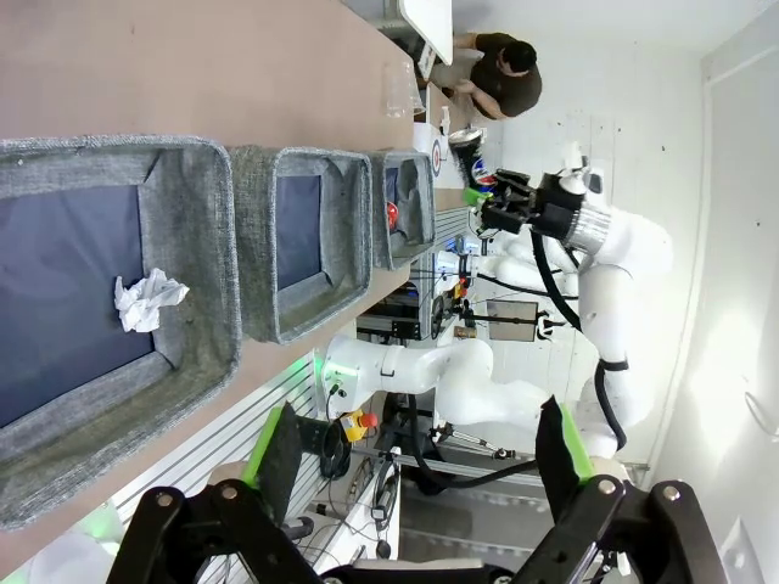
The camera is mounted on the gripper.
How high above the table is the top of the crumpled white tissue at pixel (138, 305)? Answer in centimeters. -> It reaches 5cm.
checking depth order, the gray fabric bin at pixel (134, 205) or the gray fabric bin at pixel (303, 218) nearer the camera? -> Looks like the gray fabric bin at pixel (134, 205).
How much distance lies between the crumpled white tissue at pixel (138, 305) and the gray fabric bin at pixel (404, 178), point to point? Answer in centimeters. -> Roughly 75cm in a straight line.
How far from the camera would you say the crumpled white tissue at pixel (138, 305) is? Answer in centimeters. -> Roughly 34cm from the viewpoint.
